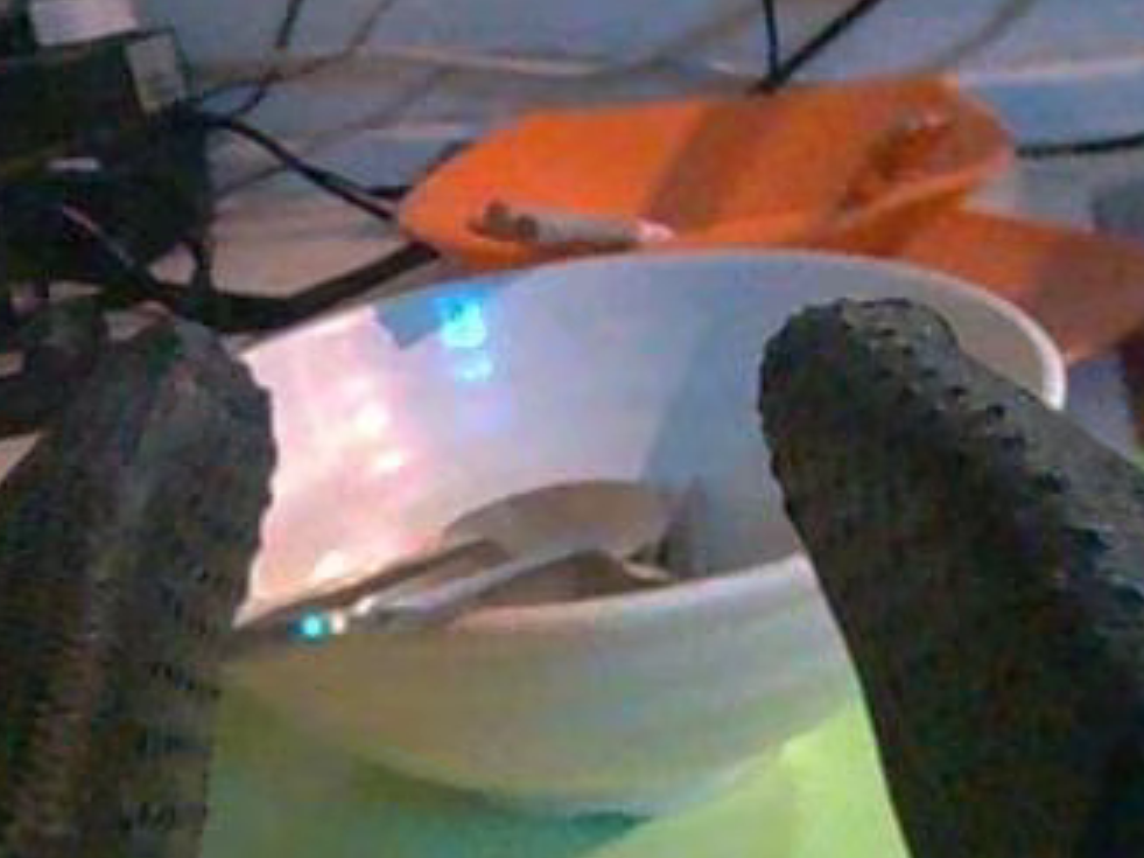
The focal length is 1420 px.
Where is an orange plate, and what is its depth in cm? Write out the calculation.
Pixel: (844, 166)
Opposite edges: (423, 184), (1010, 158)
Size in pixels = sqrt((1010 - 423)**2 + (184 - 158)**2) = 588 px
Real size ~ 18.1 cm
Depth = focal length * real size / size in pixels = 1420 * 18.1 / 588 = 43.7 cm
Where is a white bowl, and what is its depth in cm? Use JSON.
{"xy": [442, 400], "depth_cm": 29.2}
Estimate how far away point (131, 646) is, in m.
0.072
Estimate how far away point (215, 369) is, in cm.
9.9
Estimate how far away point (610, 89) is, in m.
0.628
